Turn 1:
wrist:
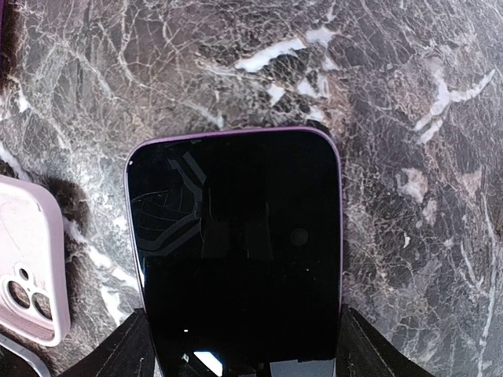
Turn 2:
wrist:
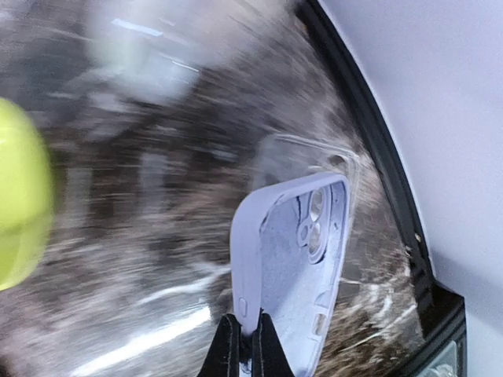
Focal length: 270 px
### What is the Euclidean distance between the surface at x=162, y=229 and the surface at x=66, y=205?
7.1 cm

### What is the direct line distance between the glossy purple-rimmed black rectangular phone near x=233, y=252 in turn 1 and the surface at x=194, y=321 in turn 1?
3.2 cm

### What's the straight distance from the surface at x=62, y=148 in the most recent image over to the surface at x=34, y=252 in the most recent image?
7.6 cm

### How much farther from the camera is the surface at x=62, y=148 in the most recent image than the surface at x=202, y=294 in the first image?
6.4 cm

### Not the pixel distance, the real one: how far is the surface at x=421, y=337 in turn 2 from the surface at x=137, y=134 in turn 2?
34.4 cm

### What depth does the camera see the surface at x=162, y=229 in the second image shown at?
17.0 cm

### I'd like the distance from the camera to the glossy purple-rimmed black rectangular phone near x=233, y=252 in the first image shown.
8.8 cm

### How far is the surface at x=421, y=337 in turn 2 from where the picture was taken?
22.6 cm

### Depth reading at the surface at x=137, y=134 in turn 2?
16.4 cm

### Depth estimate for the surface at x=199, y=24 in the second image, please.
16.8 cm

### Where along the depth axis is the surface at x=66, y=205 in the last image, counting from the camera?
15.6 cm

